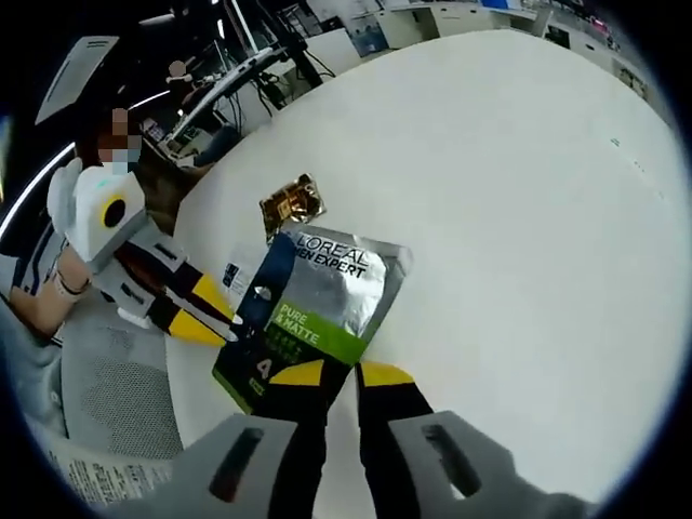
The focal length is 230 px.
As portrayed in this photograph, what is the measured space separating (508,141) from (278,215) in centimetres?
22.8

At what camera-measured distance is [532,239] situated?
10.6cm

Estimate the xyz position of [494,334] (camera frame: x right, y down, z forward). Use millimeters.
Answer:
(80, 40, 97)

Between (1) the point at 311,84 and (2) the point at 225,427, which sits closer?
(2) the point at 225,427

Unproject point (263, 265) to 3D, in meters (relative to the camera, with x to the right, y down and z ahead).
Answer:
(-0.068, 0.005, 0.184)

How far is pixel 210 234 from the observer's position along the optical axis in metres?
0.26

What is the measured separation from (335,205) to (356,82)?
0.940 ft

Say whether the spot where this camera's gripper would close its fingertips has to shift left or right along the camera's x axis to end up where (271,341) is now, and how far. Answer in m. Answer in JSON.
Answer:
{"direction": "left", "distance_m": 0.062}

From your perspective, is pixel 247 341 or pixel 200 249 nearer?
pixel 247 341

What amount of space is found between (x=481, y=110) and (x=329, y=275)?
22.6 cm

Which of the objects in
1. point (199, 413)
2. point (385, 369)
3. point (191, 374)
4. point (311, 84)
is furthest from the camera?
point (311, 84)

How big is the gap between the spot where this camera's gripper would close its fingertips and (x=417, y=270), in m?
0.06

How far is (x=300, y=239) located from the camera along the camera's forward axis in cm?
18.2

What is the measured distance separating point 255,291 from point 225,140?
5.153 ft

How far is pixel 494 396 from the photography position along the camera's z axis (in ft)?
0.27

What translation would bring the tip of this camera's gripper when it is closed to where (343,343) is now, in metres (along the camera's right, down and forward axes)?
(-0.012, -0.005, 0.002)

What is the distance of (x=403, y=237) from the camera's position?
146 mm

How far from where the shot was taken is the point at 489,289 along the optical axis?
0.356 ft

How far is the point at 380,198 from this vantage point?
169 mm

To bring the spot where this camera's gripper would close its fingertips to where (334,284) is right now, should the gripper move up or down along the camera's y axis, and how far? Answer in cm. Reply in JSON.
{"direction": "up", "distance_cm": 3.9}

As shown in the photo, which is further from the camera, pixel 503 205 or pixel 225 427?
pixel 503 205

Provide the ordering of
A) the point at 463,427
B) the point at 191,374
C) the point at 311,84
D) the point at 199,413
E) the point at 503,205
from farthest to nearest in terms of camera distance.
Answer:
the point at 311,84, the point at 191,374, the point at 199,413, the point at 503,205, the point at 463,427

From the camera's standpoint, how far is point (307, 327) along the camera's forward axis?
144mm

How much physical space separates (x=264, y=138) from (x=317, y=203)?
0.24 meters

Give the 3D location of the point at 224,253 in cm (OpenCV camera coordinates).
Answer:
(-13.1, -0.7, 22.7)

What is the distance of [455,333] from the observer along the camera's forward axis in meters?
0.11

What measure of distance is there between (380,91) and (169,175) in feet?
2.18
